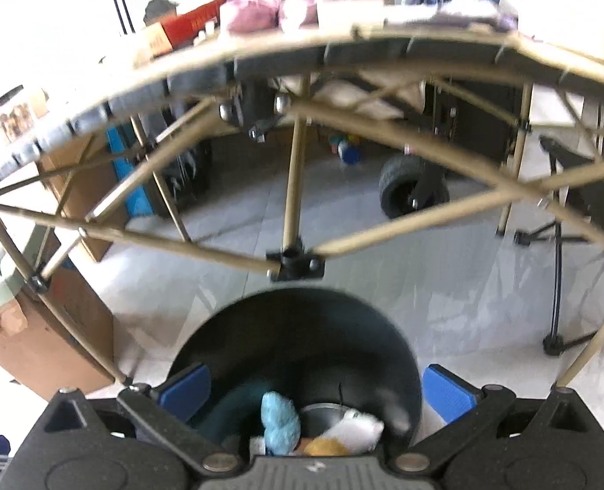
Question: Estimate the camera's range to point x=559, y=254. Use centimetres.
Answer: 48.5

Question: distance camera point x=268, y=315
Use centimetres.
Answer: 33.6

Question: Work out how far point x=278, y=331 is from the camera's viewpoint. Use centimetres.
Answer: 35.5

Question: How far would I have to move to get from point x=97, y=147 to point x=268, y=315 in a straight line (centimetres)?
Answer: 87.8

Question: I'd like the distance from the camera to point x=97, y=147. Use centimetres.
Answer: 84.4

